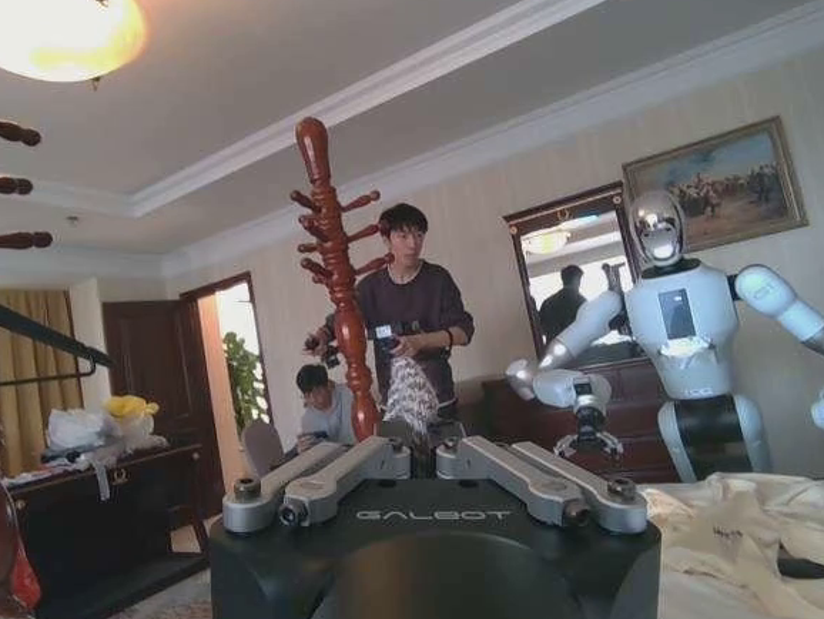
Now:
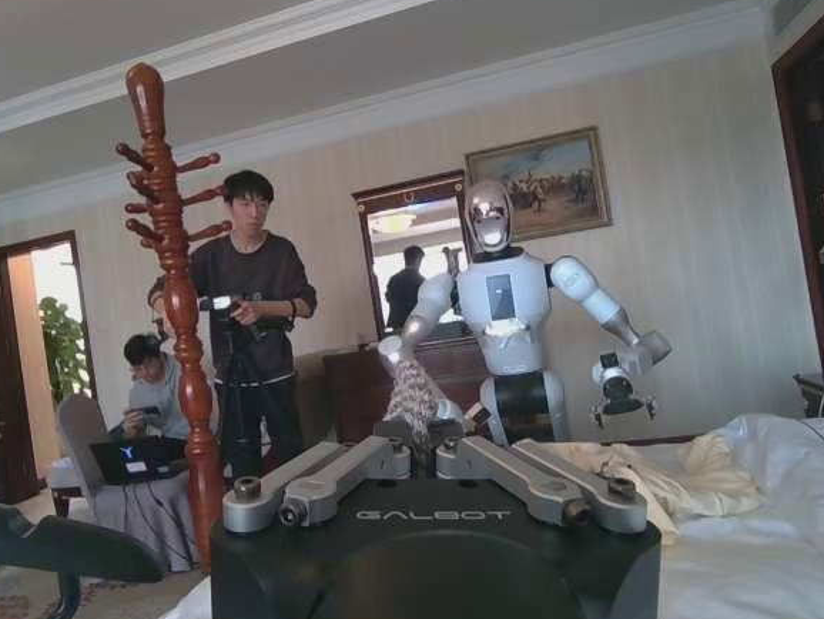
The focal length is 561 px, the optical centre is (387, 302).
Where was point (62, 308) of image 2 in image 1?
[240, 342]
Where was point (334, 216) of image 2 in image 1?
[486, 240]
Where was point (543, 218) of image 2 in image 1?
[719, 225]
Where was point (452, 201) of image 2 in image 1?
[611, 215]
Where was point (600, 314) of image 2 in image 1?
[801, 330]
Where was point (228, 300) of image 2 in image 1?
[389, 329]
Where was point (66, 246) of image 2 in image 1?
[243, 285]
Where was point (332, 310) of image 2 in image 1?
[489, 335]
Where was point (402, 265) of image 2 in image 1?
[560, 286]
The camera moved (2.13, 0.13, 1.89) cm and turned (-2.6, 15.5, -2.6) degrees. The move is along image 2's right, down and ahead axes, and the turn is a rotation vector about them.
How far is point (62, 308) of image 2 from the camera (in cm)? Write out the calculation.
In image 1: (240, 342)
Lens distortion: small
With the camera's turn undone = (240, 342) rotated by (2.6, -15.5, 2.6) degrees = (60, 308)
Disparity in x = 60 − 62 = -2 px, too small to triangulate
Depth by eye ≈ 470.5 cm
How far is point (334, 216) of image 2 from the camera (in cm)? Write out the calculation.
In image 1: (486, 240)
Lens distortion: small
With the camera's turn undone = (486, 240) rotated by (2.6, -15.5, 2.6) degrees = (336, 216)
Disparity in x = 336 − 334 = 2 px, too small to triangulate
Depth by eye ≈ 382.7 cm
